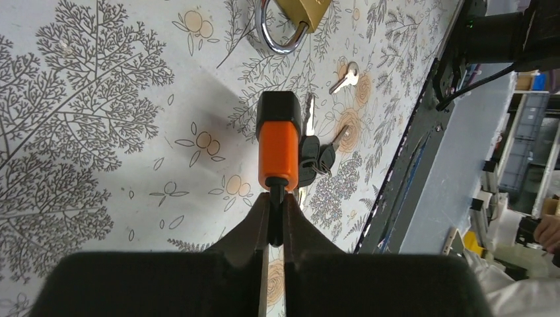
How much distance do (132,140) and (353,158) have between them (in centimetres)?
20.2

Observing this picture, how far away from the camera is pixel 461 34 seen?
0.393 metres

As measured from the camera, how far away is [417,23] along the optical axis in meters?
0.314

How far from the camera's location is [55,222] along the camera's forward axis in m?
0.118

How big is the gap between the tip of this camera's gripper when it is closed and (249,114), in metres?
0.059

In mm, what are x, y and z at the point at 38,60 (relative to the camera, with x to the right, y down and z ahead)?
(-91, -38, 105)

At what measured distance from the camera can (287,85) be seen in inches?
7.73

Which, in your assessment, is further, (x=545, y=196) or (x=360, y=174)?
(x=545, y=196)

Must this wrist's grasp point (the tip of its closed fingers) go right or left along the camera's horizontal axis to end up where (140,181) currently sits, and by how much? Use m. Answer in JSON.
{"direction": "left", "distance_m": 0.067}

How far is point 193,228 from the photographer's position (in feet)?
0.544

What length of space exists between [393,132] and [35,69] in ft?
1.030

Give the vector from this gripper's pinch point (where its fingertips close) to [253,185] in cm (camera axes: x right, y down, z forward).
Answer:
(-1.6, -0.2, 4.3)

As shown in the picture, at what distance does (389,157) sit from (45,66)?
315 mm

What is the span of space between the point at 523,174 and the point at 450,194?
3567 mm

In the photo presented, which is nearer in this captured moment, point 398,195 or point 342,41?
point 342,41

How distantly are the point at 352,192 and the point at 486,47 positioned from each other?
290 millimetres

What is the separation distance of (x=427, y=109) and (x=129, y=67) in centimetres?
37.1

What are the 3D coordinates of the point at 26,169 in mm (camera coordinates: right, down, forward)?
(-98, 3, 108)

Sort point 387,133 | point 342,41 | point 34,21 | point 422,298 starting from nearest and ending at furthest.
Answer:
point 422,298
point 34,21
point 342,41
point 387,133

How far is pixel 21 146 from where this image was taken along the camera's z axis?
10.6cm

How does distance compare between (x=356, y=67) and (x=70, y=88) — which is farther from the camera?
(x=356, y=67)

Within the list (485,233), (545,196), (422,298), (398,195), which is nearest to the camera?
(422,298)

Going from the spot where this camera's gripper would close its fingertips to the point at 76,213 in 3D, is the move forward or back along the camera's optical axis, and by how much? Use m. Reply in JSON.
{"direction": "back", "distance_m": 0.026}

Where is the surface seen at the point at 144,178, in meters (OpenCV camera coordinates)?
(-0.068, 0.009, 0.141)

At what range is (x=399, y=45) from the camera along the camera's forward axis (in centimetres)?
29.6

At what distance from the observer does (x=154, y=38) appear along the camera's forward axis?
131 millimetres

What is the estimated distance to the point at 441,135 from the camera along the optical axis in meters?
0.438
